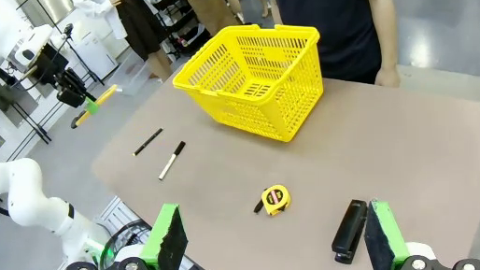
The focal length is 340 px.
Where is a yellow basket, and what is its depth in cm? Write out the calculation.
Location: (254, 78)
Edge pixels: (196, 53), (321, 92)
Size in the image = sqrt((321 - 196)^2 + (92 - 53)^2) = 131 px
Real size ≈ 37.0 cm
Depth = focal length * real size / size in the image = 340 * 37.0 / 131 = 96.0 cm
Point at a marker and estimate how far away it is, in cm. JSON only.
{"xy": [181, 145], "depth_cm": 98.3}
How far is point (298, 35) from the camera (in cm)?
83.7
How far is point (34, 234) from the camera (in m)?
2.400
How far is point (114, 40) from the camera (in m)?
3.933
